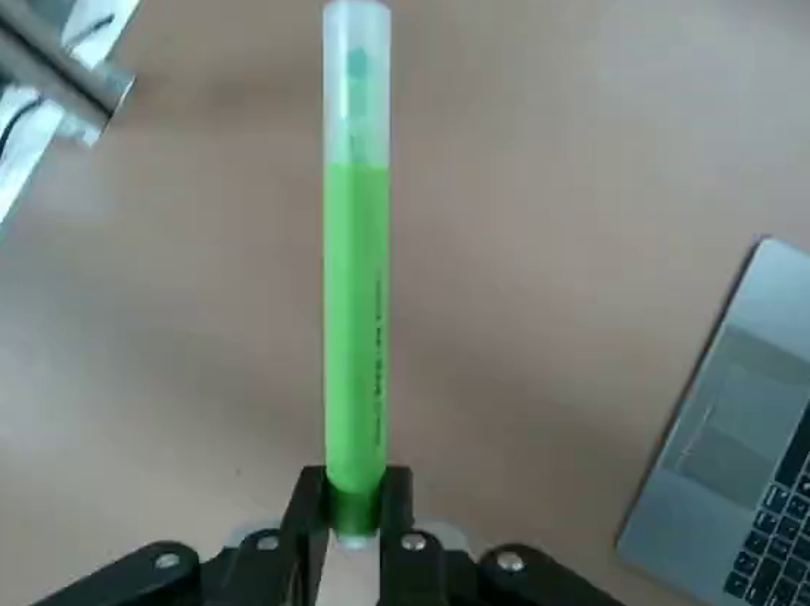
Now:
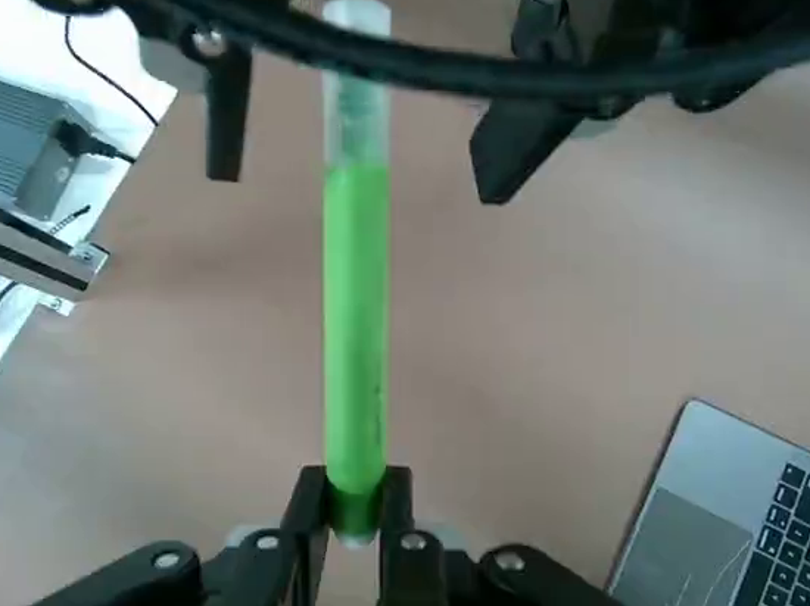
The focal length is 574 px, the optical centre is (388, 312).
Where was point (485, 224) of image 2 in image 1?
[556, 52]
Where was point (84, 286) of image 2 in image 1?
[111, 111]
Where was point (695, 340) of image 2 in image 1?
[772, 178]
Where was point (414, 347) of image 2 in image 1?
[480, 183]
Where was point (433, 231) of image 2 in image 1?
[500, 59]
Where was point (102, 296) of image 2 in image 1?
[124, 130]
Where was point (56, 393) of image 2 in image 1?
[85, 232]
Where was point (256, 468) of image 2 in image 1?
[313, 308]
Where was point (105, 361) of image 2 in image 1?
[138, 197]
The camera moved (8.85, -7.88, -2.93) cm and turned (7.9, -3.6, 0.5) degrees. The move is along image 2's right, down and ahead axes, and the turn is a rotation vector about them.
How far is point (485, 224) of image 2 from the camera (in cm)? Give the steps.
Match in image 1: (556, 52)
Lens distortion: small
With the camera's turn undone = (556, 52) rotated by (-7.9, 3.6, -0.5) degrees = (584, 137)
Disparity in x = 584 - 485 = 99 px
Pixels from centre = 584 - 388 = 196 px
Depth = (focal length · move right - pixels from centre · move ahead) / disparity = (574 · 8.85 - 196 · (-2.93)) / 99 = (5079.9 - (-574.28)) / 99 = 5654.18 / 99 = 57.1 cm
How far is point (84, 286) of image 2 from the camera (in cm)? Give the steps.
Match in image 1: (111, 111)
Lens distortion: small
With the camera's turn undone = (111, 111) rotated by (-7.9, 3.6, -0.5) degrees = (162, 203)
Disparity in y = 203 - 286 = -83 px
Pixels from centre = 203 - 312 = -109 px
Depth = (focal length · move down - pixels from centre · move ahead) / disparity = (574 · (-7.88) - (-109) · (-2.93)) / (-83) = (-4523.12 - 319.37) / (-83) = -4842.49 / (-83) = 58.3 cm
